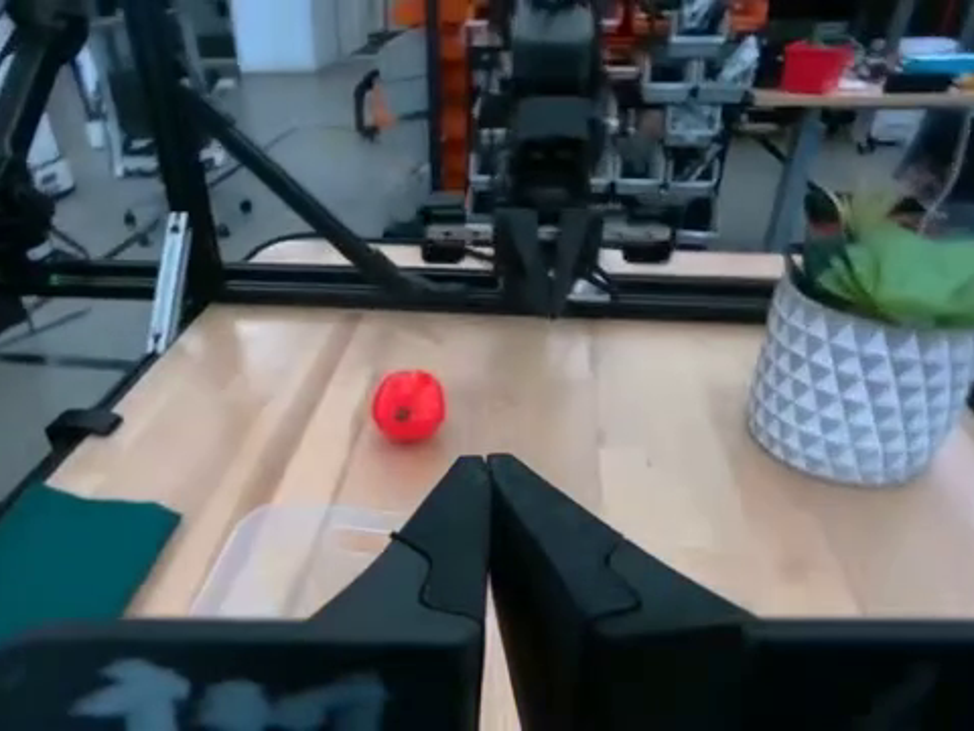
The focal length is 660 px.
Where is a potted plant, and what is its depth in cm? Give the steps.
Location: (891, 307)
Edges: (810, 475), (924, 236)
Apparent size = √((924 - 810)² + (475 - 236)²) = 265 px
Real size ≈ 17.2 cm
Depth = focal length × real size / apparent size = 660 × 17.2 / 265 = 42.8 cm
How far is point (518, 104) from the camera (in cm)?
42.6
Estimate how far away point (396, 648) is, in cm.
3.4
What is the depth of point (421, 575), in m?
0.064
